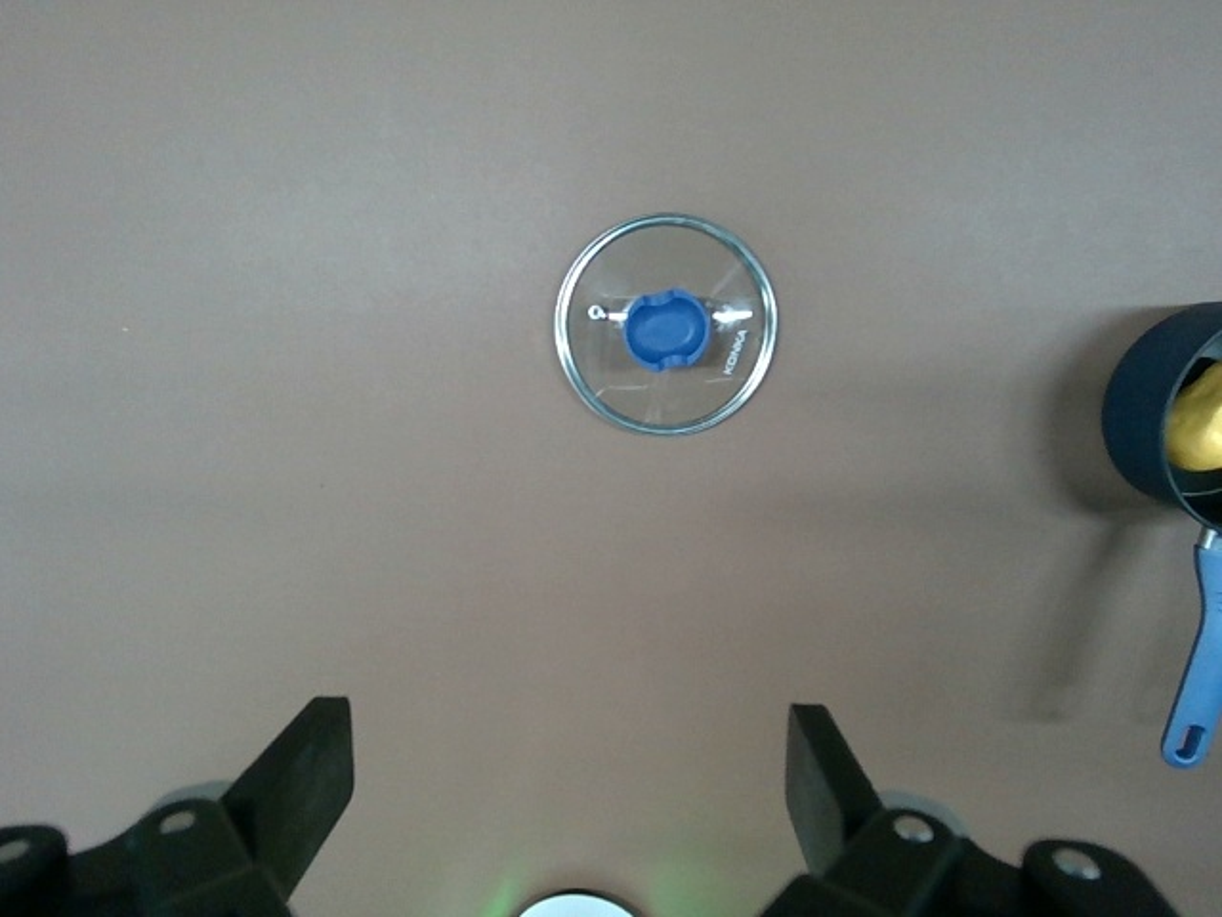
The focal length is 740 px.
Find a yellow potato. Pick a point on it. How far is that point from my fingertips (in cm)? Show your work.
Where the fingertips would meet: at (570, 746), depth ≈ 16.4 cm
Yellow potato: at (1194, 425), depth ≈ 51.9 cm
Forward = object depth − fingertip depth = 51.9 − 16.4 = 35.5 cm
Right of the fingertips ≈ 41.9 cm
Down from the fingertips ≈ -9.2 cm
Straight-line distance = √(forward² + right² + down²) = √(35.5² + 41.9² + (-9.2)²) = 55.7 cm
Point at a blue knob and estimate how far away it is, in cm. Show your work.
Position in the image: (669, 329)
Opposite edges: (624, 338), (710, 321)
Size in the image = √((710 − 624)² + (338 − 321)²) = 88 px
Actual size ≈ 6.3 cm
Distance from the camera = focal length × actual size / size in the image = 740 × 6.3 / 88 = 53.0 cm
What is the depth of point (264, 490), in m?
0.63
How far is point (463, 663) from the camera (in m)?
0.66
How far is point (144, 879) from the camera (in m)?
0.09
